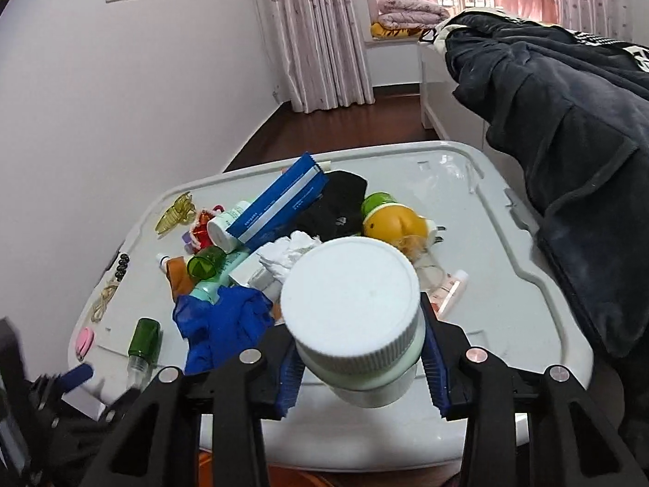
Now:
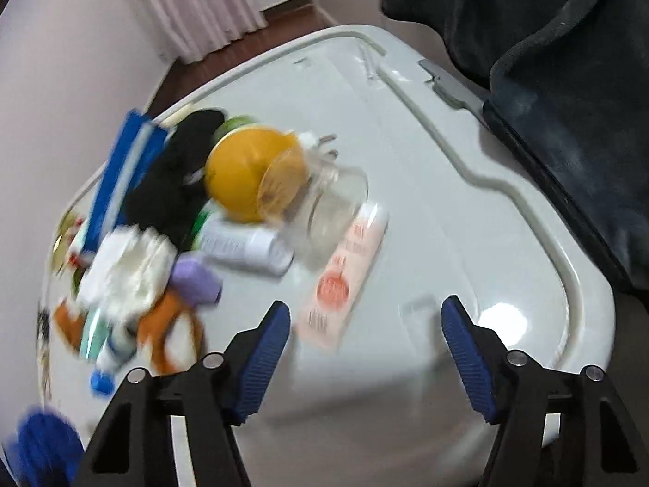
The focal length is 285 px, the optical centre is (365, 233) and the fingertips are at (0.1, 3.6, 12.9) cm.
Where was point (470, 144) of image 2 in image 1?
[524, 252]
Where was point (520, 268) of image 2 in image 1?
[536, 327]
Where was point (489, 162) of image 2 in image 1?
[532, 265]
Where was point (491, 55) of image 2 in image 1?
[551, 196]
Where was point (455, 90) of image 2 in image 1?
[523, 216]
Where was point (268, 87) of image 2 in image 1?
[397, 174]
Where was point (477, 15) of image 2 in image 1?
[548, 166]
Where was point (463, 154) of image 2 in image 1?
[518, 257]
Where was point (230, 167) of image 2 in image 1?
[387, 226]
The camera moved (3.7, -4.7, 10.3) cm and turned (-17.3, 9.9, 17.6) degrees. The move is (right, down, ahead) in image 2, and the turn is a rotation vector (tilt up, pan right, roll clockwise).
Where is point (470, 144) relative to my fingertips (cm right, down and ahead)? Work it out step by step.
Same point in image 1: (524, 252)
Lens distortion: too large to triangulate
Estimated depth ≈ 16.9 cm
Right of the camera ≈ 6.8 cm
Down from the camera ≈ -5.8 cm
Offset = (right, down, depth) - fingertips = (6.8, -5.8, 16.9) - (0.1, 3.6, 12.9) = (6.7, -9.4, 4.0) cm
Would closing now pinch that exact spot? no
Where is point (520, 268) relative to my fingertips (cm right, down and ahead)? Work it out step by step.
Same point in image 1: (536, 327)
Lens distortion: too large to triangulate
Estimated depth ≈ 13.6 cm
Right of the camera ≈ 8.3 cm
Down from the camera ≈ 1.9 cm
Offset = (right, down, depth) - fingertips = (8.3, 1.9, 13.6) - (0.1, 3.6, 12.9) = (8.2, -1.7, 0.7) cm
Would closing now pinch that exact spot? no
